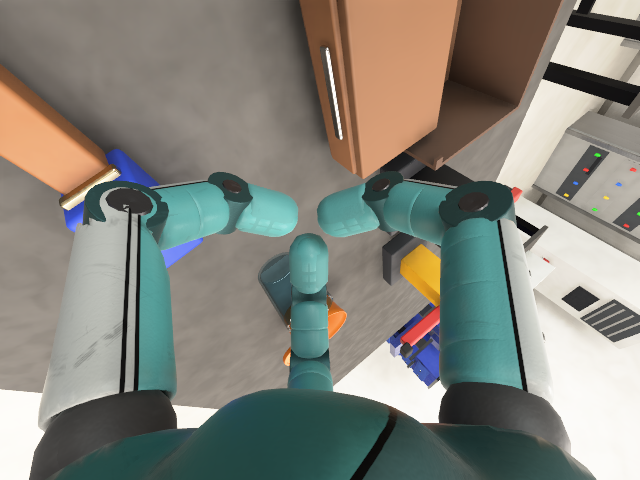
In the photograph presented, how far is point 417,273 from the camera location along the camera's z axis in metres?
0.533

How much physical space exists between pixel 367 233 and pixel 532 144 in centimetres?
349.3

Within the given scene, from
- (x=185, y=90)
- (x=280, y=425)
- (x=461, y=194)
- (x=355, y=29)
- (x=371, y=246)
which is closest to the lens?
(x=280, y=425)

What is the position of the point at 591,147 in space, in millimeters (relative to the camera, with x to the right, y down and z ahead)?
(3163, -1078, 3319)

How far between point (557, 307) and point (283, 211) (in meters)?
5.664

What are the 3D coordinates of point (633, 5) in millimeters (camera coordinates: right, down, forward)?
(2539, -1899, 2307)

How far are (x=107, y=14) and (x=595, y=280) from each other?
461.1 centimetres

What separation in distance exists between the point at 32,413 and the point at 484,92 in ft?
6.396

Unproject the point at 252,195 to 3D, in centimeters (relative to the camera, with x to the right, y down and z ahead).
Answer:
(-2.5, -1.6, 10.5)

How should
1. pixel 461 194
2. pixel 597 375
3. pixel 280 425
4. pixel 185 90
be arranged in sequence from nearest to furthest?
1. pixel 280 425
2. pixel 461 194
3. pixel 185 90
4. pixel 597 375

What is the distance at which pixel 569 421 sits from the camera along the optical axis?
3.614 metres

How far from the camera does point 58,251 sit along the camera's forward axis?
0.202m

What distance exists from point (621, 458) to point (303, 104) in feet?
17.832

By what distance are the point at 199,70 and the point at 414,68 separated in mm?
151

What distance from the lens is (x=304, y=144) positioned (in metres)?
0.273

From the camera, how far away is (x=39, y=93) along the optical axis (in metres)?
0.148

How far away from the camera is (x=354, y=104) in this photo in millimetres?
200

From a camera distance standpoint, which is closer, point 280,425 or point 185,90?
point 280,425

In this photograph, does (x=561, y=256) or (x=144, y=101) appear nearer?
(x=144, y=101)

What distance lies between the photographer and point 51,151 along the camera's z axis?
144mm

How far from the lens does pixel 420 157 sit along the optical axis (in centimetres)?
27.6

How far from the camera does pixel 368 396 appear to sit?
13.751 ft

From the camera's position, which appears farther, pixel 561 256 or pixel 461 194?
pixel 561 256
